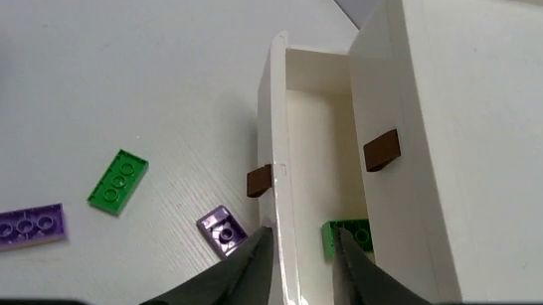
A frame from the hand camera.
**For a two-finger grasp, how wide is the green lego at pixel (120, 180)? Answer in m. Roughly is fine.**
Around 0.04 meters, I'd say.

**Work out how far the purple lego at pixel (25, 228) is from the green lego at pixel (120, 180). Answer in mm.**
The distance is about 93 millimeters.

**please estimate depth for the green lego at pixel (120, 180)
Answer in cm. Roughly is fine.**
41 centimeters.

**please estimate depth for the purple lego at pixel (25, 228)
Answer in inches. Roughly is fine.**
14 inches from the camera.

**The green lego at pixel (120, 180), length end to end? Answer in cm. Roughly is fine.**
Probably 6 centimeters.

